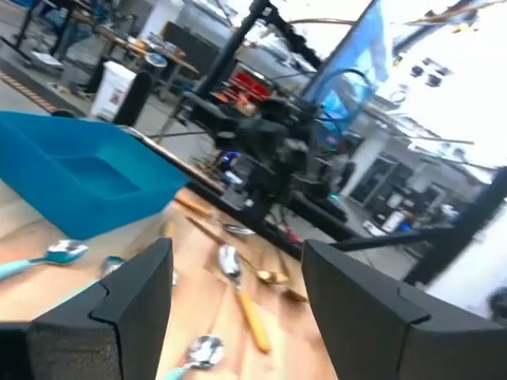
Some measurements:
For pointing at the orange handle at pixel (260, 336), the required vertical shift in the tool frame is down.
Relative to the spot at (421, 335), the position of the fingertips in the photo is higher.
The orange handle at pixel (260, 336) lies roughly 0.347 m from the fingertips.
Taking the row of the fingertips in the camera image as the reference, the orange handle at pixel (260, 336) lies below it.
